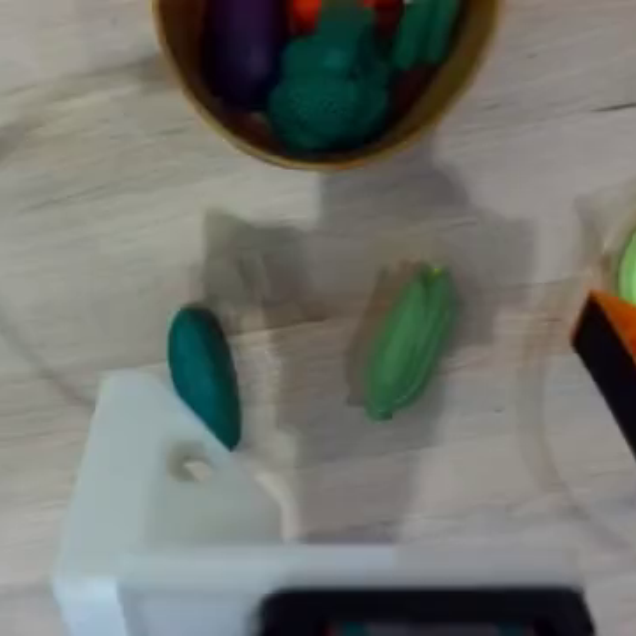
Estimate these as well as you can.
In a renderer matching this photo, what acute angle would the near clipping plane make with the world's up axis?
82 deg

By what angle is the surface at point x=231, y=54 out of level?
19 deg

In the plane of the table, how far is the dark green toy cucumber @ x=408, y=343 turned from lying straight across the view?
61 deg

